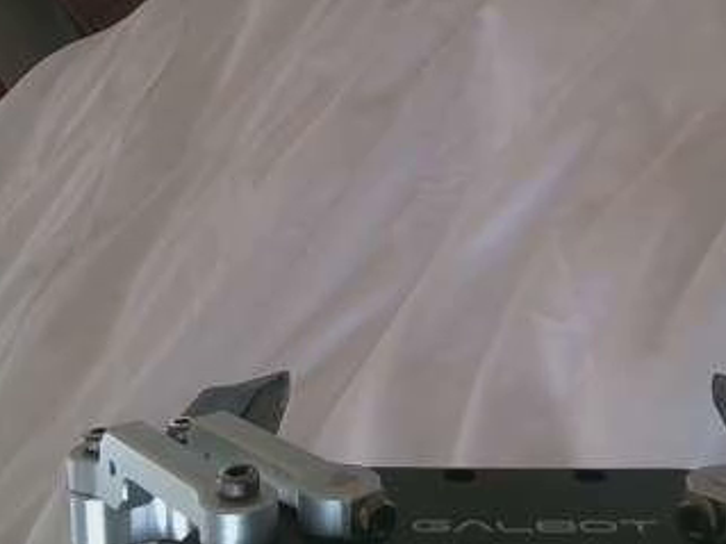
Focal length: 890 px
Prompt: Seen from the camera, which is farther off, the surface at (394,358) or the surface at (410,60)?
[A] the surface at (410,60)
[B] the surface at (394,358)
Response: A

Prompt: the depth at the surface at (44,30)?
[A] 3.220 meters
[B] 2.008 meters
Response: A

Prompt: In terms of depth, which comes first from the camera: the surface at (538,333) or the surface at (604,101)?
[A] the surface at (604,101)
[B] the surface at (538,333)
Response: B

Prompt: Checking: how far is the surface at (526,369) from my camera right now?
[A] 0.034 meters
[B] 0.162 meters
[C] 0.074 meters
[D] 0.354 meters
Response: D

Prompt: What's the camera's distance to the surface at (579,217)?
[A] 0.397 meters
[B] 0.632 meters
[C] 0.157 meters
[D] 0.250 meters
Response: A

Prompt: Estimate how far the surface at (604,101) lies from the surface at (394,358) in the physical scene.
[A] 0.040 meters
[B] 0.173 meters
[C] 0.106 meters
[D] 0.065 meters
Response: B

